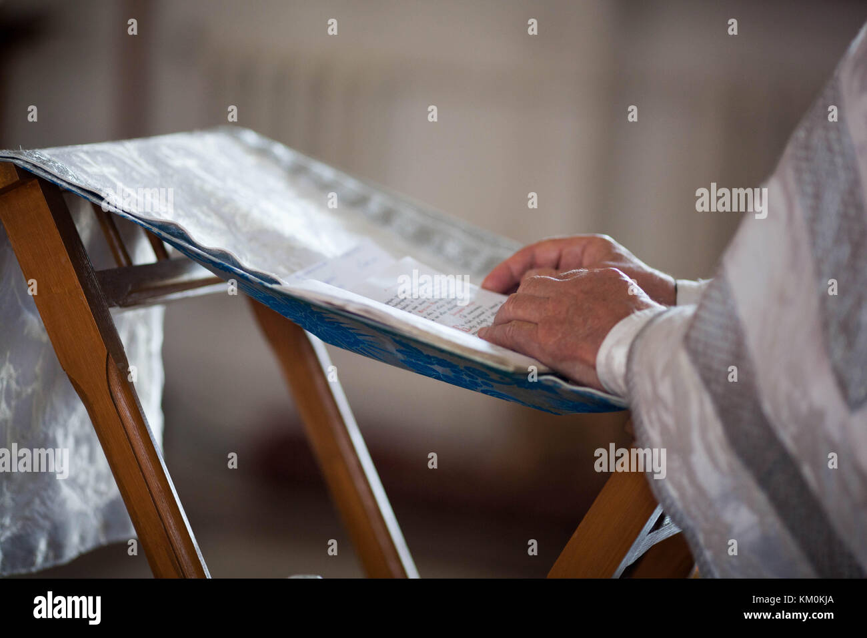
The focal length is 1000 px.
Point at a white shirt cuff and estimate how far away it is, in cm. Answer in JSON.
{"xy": [620, 350], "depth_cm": 73.5}
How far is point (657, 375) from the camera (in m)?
0.696
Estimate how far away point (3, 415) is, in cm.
93.0
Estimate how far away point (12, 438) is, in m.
0.937
